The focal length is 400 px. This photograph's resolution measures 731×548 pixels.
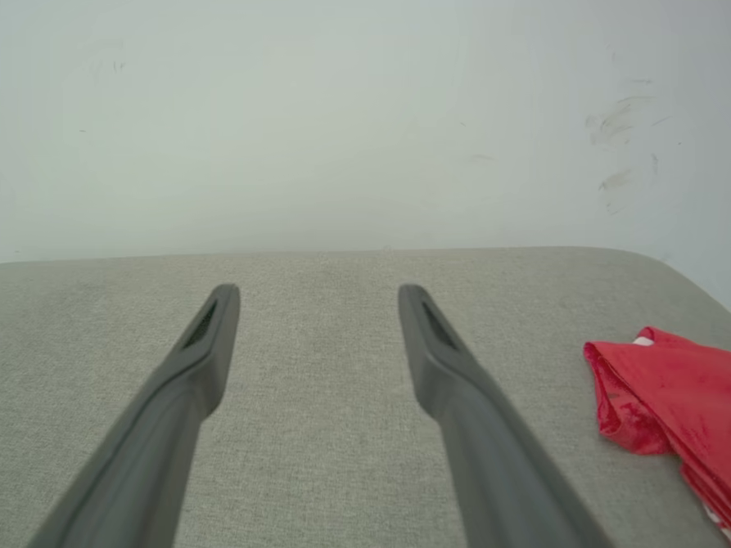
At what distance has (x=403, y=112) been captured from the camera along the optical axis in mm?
611

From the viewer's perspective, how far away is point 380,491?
0.818 feet

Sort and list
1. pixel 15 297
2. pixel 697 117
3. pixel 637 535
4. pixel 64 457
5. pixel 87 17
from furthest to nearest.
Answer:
pixel 697 117
pixel 87 17
pixel 15 297
pixel 64 457
pixel 637 535

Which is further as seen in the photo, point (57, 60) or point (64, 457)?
point (57, 60)

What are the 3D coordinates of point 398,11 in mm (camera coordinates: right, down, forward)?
(44, -356, 545)

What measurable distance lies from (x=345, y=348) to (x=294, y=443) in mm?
101

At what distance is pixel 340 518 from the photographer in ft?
0.774

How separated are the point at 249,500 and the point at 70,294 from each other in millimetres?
378

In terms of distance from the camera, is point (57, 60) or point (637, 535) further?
point (57, 60)

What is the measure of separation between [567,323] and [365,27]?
0.459 meters

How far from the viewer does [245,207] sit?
2.270 ft

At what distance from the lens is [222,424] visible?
28.5 cm

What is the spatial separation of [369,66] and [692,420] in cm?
53.8

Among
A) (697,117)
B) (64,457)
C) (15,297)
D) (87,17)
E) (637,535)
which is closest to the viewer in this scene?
(637,535)

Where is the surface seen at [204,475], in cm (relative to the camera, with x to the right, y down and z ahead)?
(-10.7, 13.4, 25.3)

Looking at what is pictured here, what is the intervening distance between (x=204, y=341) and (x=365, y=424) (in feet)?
0.747

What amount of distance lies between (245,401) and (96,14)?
62.5 centimetres

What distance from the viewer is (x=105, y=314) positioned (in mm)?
408

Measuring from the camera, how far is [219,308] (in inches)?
3.64

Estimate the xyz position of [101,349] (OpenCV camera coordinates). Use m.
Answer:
(-0.255, 0.073, 0.357)

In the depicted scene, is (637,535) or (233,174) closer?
(637,535)

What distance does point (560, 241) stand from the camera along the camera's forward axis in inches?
28.12

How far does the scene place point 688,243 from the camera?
712 millimetres
